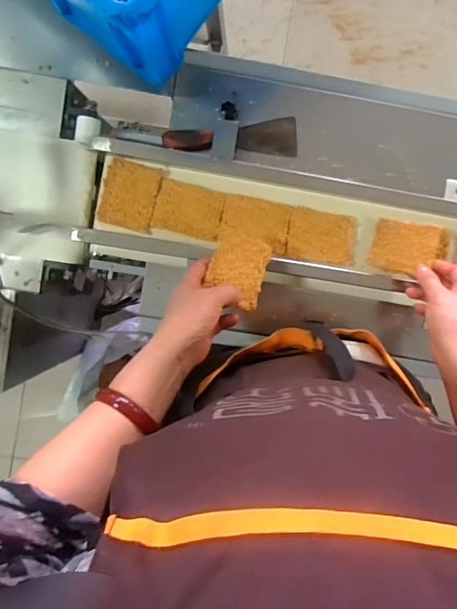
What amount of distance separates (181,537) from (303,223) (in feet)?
1.53

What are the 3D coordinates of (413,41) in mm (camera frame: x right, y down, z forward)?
(551, -781, 1231)

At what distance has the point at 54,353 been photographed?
961 millimetres

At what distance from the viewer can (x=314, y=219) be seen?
1.963ft

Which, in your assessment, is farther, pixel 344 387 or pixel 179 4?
pixel 179 4

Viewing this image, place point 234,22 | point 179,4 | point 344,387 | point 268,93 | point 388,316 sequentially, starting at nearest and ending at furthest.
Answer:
point 344,387 → point 179,4 → point 268,93 → point 388,316 → point 234,22

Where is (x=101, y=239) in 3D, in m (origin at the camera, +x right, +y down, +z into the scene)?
(-0.161, -0.087, 0.608)

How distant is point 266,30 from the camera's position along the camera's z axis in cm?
128.1

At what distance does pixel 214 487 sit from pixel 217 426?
51 millimetres

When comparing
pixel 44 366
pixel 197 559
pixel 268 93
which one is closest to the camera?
pixel 197 559

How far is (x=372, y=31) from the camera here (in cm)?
125.3

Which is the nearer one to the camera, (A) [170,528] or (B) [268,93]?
(A) [170,528]

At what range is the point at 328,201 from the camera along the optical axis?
0.61m

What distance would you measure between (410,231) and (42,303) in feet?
2.24

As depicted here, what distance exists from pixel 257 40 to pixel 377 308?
38.29 inches

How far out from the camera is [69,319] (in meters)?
0.99

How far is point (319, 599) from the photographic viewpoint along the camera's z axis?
177 mm

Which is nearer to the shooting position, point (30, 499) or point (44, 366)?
point (30, 499)

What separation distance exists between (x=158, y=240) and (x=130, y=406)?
10.03 inches

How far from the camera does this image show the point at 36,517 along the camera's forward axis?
363mm

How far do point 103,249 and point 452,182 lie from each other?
0.49 meters

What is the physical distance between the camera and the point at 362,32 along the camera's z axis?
1.26 m

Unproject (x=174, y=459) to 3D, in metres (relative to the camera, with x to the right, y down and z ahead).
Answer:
(-0.028, 0.085, 0.261)
